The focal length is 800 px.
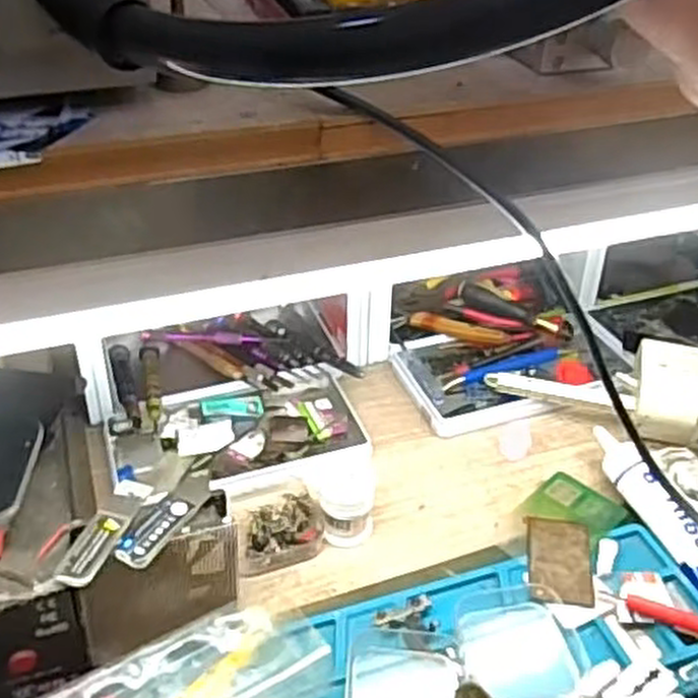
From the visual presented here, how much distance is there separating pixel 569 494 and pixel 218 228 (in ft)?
1.099

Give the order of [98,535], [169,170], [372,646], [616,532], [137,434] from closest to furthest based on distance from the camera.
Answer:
[169,170] < [98,535] < [372,646] < [616,532] < [137,434]

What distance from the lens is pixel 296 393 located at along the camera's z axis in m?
0.628

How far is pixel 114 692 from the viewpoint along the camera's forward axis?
40.3cm

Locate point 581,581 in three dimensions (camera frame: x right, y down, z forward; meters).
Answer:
(0.136, 0.136, 0.487)

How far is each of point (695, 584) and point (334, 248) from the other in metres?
0.317

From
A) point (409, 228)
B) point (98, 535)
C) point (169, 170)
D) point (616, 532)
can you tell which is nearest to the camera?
point (169, 170)

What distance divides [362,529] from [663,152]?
290 millimetres

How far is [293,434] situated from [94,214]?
0.327 metres

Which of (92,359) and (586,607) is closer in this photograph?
(586,607)

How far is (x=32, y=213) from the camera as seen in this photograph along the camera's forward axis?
11.00 inches

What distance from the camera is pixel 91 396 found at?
581 mm

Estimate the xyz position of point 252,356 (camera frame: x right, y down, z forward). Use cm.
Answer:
(-7.7, 0.5, 64.4)

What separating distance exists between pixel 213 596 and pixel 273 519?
2.61 inches

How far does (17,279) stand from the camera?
29.8cm

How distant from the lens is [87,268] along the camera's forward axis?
309 millimetres

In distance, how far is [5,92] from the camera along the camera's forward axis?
280 mm

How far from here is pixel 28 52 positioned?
27.2 cm

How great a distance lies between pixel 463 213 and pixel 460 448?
0.932ft

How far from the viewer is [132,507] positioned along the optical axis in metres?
0.417

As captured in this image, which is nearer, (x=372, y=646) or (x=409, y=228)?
(x=409, y=228)

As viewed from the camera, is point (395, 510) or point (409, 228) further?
point (395, 510)

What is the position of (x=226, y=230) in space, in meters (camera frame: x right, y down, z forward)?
(-0.050, -0.048, 0.323)
